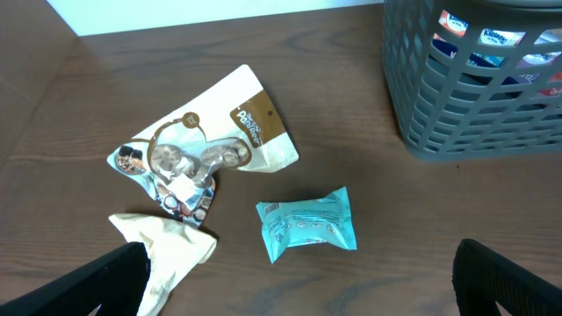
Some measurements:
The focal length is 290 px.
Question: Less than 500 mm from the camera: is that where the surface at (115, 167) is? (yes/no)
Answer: yes

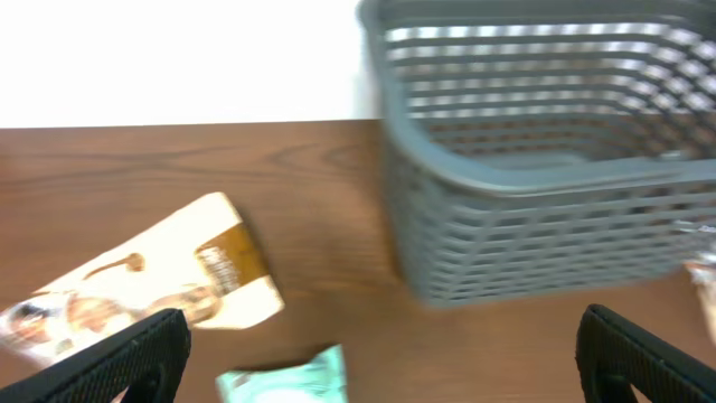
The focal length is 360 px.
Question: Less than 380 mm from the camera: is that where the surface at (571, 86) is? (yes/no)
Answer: no

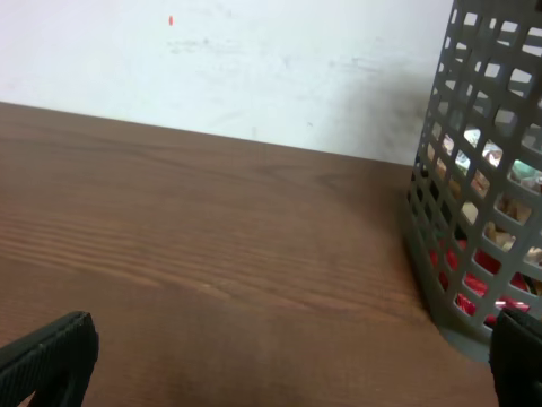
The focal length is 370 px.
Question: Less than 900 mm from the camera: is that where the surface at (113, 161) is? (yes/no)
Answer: yes

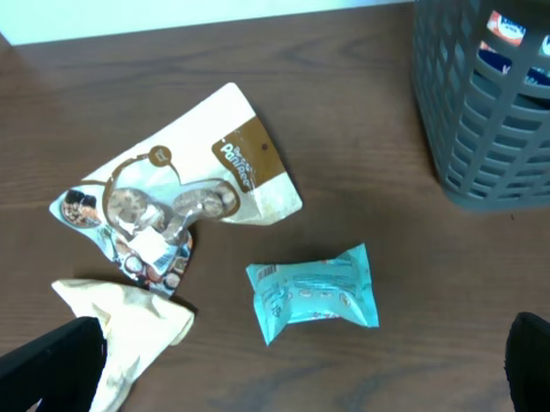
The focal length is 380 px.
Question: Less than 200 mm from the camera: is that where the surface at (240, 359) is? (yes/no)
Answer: no

